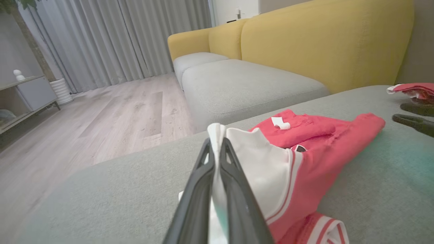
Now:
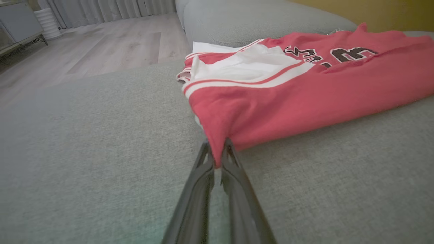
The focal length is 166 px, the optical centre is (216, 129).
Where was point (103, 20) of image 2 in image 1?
[110, 83]
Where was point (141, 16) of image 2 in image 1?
[144, 78]
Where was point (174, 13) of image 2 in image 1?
[173, 73]
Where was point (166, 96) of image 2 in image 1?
[180, 181]
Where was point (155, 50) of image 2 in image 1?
[158, 109]
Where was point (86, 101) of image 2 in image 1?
[122, 187]
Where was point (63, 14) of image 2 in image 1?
[75, 81]
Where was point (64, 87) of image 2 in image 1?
[101, 173]
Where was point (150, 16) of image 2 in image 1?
[151, 77]
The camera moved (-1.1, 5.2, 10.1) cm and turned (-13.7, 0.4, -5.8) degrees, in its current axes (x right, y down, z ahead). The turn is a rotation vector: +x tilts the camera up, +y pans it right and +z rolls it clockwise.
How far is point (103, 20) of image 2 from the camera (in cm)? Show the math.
In image 1: (110, 83)
Lens distortion: too large to triangulate
Depth by eye: about 267.4 cm
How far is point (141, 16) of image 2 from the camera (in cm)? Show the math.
In image 1: (144, 78)
Lens distortion: small
Corrected for the turn = (144, 78) rotated by (13.7, -0.4, 5.8) degrees = (142, 22)
Disparity in y = 22 - 16 = 6 px, too small to triangulate
Depth by eye: about 277.9 cm
